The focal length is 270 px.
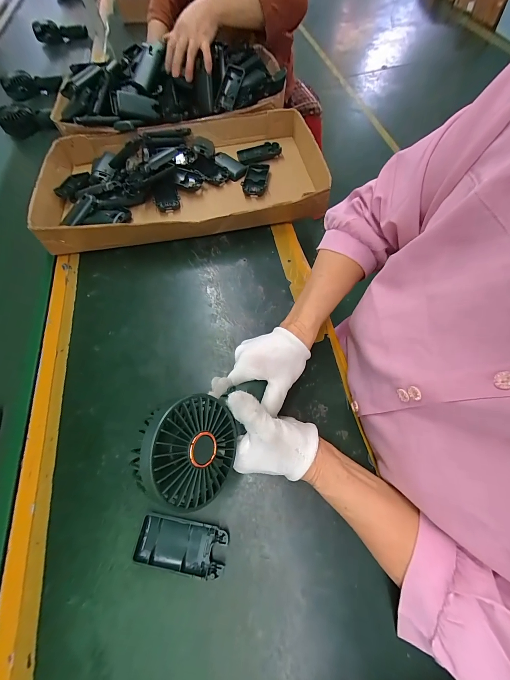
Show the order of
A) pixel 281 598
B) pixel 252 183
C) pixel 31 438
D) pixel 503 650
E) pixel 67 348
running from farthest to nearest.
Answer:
pixel 252 183 > pixel 67 348 > pixel 31 438 > pixel 281 598 > pixel 503 650

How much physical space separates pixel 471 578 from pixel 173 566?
262mm

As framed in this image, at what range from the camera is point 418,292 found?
9.68 inches

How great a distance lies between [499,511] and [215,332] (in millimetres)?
344

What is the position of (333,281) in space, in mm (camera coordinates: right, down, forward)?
(101, -74, 340)

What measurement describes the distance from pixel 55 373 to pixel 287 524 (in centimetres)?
36.7

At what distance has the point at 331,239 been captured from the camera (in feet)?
1.18

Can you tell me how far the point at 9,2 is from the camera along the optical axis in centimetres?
121.4

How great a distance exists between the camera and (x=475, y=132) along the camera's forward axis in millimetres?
211

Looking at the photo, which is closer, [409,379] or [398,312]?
[409,379]

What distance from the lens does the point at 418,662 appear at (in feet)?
0.77

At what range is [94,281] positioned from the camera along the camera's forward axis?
45.5cm

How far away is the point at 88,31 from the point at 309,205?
4.072ft

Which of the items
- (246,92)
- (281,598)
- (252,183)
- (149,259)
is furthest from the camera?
(246,92)

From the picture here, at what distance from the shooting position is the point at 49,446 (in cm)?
33.6

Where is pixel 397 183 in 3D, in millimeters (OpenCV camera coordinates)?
(153, -168, 285)

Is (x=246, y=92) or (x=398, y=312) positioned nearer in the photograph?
(x=398, y=312)

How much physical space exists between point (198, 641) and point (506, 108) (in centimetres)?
50.6

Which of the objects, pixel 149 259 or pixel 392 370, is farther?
pixel 149 259

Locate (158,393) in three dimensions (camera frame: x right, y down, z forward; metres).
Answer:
(-0.133, 0.074, 0.367)

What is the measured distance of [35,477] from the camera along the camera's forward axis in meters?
0.32

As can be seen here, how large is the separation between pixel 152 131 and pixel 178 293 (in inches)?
15.80

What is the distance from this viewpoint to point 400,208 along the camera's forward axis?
0.926 feet
